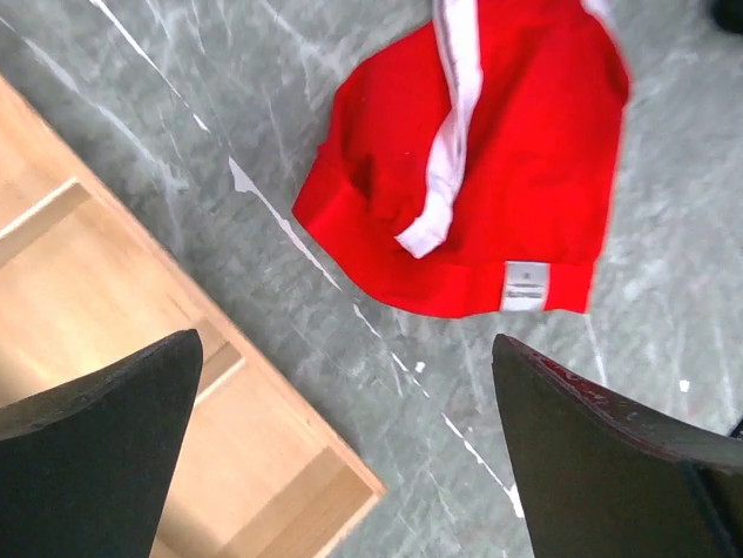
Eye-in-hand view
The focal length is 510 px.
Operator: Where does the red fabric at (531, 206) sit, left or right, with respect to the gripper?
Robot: right
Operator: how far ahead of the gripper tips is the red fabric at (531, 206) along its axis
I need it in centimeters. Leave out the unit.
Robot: 17.3
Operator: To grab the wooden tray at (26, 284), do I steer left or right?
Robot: left
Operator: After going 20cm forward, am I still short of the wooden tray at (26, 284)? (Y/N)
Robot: N
